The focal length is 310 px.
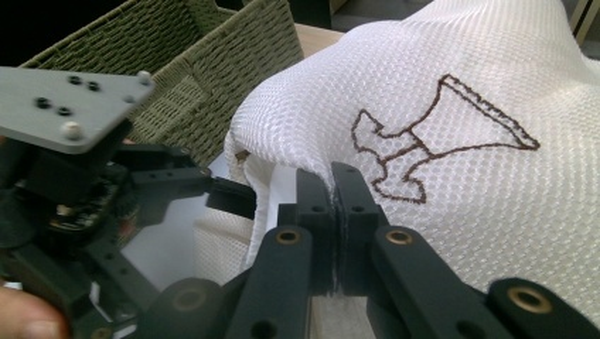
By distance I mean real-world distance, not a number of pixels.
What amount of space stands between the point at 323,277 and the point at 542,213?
0.080 meters

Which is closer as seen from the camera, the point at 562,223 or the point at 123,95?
the point at 562,223

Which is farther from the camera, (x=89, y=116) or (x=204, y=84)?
(x=204, y=84)

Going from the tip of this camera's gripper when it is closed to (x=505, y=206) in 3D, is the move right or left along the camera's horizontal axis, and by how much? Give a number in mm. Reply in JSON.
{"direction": "right", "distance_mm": 63}

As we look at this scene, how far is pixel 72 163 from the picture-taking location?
12.2 cm

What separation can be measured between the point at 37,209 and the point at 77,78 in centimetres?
6.0

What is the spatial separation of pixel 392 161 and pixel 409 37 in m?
0.082

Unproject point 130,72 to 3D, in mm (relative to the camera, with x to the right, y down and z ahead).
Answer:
(-273, -156, 495)

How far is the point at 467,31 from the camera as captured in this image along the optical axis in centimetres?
16.9

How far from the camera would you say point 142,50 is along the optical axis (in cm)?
49.4

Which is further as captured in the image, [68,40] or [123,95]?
[68,40]

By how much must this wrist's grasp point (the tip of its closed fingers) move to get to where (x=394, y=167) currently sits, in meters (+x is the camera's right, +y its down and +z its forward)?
(0.030, -0.007, 0.013)

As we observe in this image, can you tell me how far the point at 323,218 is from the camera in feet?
0.260

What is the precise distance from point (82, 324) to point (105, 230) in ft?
0.140

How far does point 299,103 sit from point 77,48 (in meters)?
0.457

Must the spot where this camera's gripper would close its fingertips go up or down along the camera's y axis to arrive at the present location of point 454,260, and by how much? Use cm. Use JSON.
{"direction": "down", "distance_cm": 2.5}

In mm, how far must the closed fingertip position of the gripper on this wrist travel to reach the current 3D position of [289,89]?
51

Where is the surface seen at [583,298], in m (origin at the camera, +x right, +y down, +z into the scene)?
(0.092, 0.042, 0.099)

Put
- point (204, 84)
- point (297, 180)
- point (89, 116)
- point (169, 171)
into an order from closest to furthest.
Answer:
point (297, 180) → point (89, 116) → point (169, 171) → point (204, 84)

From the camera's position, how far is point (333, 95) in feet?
0.450

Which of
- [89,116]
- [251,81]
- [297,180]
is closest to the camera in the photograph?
[297,180]

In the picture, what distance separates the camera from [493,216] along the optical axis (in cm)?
10.6

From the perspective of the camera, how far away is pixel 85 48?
0.436 metres

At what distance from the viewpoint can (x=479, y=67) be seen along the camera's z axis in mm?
158

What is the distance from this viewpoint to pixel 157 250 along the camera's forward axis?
0.310 meters

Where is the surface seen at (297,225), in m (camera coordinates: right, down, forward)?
(0.000, 0.014, 0.079)
